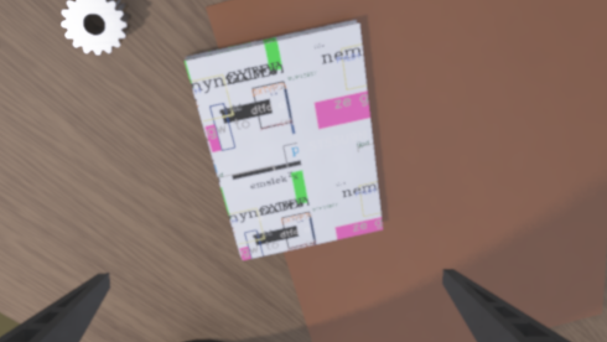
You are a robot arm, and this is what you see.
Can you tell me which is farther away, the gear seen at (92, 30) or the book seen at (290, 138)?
book
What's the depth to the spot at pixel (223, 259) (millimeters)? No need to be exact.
430
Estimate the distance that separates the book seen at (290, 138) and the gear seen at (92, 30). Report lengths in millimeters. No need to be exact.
150
